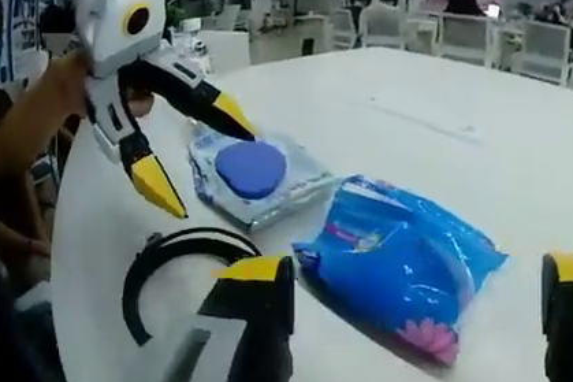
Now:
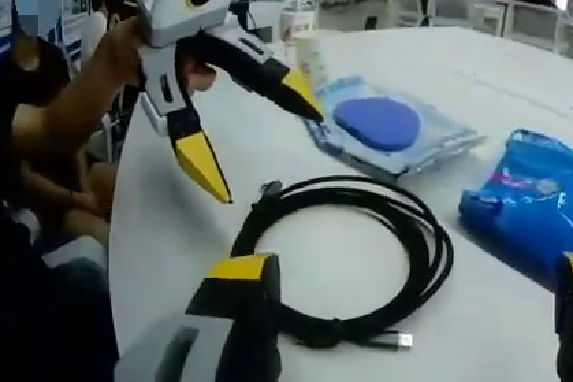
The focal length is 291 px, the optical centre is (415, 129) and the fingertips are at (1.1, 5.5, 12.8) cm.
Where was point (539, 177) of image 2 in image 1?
[367, 229]
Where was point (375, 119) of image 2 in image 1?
[245, 166]
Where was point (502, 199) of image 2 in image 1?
[320, 254]
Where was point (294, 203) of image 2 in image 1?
[168, 253]
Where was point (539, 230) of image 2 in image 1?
[360, 284]
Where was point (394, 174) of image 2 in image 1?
[247, 224]
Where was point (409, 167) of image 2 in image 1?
[257, 218]
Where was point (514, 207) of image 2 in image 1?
[333, 262]
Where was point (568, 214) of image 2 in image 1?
[387, 269]
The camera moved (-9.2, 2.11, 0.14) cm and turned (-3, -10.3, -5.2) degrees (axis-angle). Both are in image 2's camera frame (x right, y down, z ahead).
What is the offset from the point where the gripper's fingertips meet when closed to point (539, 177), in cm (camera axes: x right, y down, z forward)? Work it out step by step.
Match in image 1: (367, 229)
Lens distortion: too large to triangulate
Estimated depth ≈ 18.8 cm
Right of the camera ≈ 8.6 cm
Down from the camera ≈ 3.3 cm
From the fingertips = (right, down, depth) − fingertips = (8.6, 3.3, 18.8) − (1.1, 5.5, 12.8) = (7.5, -2.2, 6.0) cm
If I closed now, would that point be between the fingertips? no
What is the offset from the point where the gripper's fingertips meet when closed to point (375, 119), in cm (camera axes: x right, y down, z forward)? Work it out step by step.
Match in image 1: (245, 166)
Lens distortion: too large to triangulate
Estimated depth ≈ 30.5 cm
Right of the camera = (x − centre x) × depth / focal length = (375 − 415) × 30.5 / 291 = -4.2 cm
Down from the camera = (y − centre y) × depth / focal length = (119 − 129) × 30.5 / 291 = -1.0 cm
From the fingertips = (right, down, depth) − fingertips = (-4.2, -1.0, 30.5) − (1.1, 5.5, 12.8) = (-5.3, -6.5, 17.7) cm
If I closed now, would that point be between the fingertips? no
